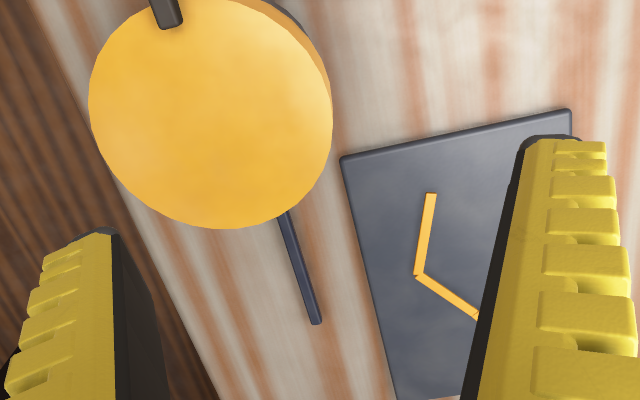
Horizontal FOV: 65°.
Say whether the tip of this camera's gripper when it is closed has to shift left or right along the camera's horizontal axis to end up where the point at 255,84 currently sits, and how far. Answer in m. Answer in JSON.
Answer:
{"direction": "left", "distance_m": 0.030}

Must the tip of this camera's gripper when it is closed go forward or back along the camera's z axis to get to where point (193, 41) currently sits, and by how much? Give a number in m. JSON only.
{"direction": "forward", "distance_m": 0.085}

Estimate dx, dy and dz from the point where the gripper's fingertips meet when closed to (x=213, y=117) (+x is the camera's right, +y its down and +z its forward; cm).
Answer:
(-5.1, -4.8, 10.2)

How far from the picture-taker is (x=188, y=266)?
40.6cm

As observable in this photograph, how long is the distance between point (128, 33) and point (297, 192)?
0.11 m

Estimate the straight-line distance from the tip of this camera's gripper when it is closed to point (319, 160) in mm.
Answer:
118

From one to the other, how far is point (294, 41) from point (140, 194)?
115mm

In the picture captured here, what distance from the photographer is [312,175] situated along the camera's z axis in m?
0.26

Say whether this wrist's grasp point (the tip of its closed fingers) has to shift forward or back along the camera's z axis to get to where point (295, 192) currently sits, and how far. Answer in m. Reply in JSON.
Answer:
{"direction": "forward", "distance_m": 0.123}

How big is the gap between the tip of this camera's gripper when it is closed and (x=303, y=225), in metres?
0.25

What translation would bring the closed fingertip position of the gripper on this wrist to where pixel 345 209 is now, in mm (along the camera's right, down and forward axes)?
(20, 0, 239)

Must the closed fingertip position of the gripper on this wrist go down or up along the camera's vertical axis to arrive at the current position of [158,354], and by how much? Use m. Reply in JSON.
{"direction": "down", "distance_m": 0.030}

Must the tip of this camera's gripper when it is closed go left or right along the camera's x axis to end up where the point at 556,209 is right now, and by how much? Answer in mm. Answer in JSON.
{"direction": "right", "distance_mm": 45}

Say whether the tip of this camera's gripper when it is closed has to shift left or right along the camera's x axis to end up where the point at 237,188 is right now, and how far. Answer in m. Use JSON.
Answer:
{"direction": "left", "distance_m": 0.043}

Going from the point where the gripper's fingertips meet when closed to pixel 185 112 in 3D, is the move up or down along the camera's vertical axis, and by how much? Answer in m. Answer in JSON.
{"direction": "up", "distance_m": 0.050}

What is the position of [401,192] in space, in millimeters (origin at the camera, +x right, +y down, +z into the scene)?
(59, -5, 362)

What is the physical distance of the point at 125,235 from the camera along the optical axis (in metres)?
1.28

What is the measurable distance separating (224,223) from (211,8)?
0.11m

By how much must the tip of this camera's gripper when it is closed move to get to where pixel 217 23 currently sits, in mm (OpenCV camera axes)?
(-45, -86, 82)

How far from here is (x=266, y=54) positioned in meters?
0.23
